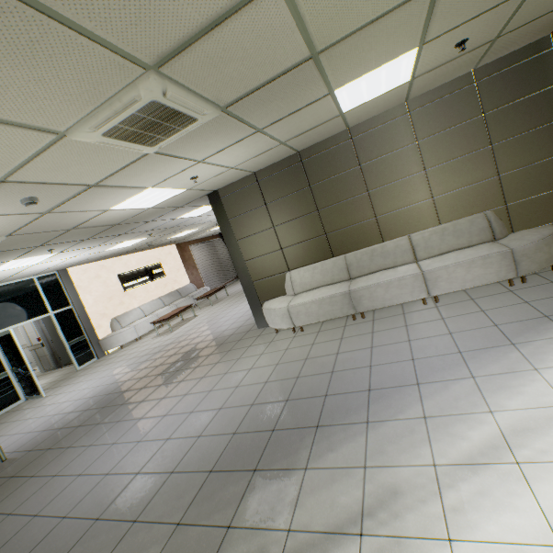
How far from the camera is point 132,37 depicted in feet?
5.68

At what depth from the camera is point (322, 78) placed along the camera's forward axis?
3.10 m

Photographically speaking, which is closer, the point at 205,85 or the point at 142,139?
the point at 205,85

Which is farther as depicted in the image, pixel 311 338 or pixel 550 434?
pixel 311 338

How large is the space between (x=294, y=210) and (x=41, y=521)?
560cm

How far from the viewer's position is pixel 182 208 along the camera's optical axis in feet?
23.5

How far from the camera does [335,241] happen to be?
590 cm

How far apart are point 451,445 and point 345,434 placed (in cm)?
86

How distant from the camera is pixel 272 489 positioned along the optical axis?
7.91 ft

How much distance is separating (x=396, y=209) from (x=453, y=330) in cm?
252

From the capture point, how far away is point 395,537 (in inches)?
69.0

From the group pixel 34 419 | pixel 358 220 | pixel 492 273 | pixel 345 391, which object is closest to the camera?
pixel 345 391

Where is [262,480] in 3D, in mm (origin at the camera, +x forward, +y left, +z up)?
(2531, 120, -1749)

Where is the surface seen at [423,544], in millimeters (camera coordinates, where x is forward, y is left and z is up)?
(1670, -834, -1521)

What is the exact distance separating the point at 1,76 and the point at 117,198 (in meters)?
3.06

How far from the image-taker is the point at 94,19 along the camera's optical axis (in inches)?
60.6

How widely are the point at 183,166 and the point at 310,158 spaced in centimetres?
257

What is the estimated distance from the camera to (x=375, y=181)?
540 cm

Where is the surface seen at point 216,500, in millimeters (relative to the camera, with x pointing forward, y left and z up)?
(2510, 507, -1894)

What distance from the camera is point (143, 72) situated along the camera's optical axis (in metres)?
2.05

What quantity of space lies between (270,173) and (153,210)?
261cm

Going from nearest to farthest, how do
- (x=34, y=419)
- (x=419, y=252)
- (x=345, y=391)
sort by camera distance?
(x=345, y=391) → (x=419, y=252) → (x=34, y=419)

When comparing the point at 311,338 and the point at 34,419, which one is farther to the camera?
the point at 34,419
